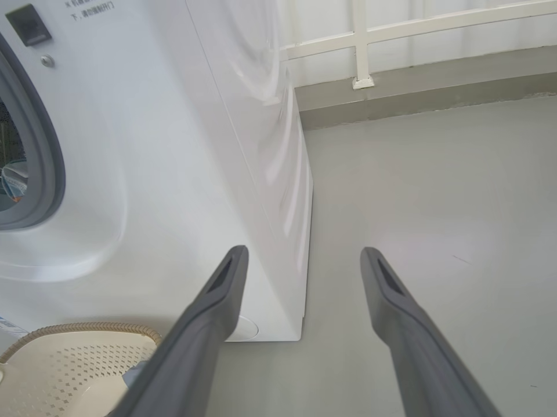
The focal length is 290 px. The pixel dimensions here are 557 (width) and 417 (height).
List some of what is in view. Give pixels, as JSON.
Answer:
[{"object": "grey seal ring", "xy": [49, 174]}]

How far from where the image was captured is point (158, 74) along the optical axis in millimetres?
187

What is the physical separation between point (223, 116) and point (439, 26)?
97.8cm

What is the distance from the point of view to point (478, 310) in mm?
399

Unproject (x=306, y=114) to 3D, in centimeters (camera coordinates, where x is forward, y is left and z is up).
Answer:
(96.8, -9.3, 30.7)

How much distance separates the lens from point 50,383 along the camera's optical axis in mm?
443

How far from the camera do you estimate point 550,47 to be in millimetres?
912

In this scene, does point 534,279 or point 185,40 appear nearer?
point 185,40

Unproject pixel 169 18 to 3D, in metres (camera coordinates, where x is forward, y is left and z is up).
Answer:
(0.184, 0.065, 0.114)

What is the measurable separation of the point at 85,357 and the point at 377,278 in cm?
54.5

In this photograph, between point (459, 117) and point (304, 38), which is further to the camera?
point (304, 38)

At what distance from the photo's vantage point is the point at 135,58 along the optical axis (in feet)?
0.601

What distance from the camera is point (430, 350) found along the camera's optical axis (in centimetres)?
6.1

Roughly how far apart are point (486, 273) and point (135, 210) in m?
0.508

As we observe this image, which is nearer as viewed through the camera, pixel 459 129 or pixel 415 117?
pixel 459 129

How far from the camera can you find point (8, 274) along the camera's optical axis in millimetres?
389

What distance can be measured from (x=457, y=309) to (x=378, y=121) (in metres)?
0.673

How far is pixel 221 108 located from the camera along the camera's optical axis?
0.792 ft
